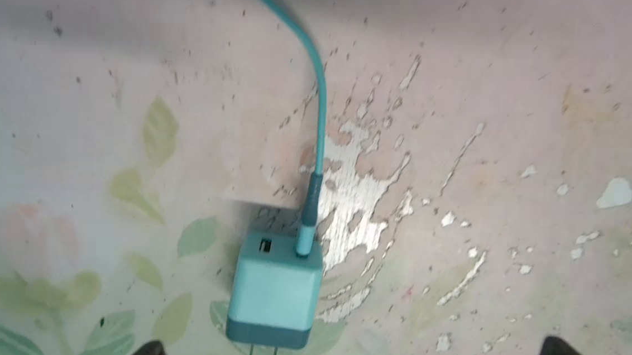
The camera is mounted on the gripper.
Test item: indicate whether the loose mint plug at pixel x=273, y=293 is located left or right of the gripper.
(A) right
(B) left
(B)

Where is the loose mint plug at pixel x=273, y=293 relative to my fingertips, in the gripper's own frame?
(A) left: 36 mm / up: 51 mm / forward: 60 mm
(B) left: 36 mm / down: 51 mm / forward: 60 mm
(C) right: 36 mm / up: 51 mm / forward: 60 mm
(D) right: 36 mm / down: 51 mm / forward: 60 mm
(B)

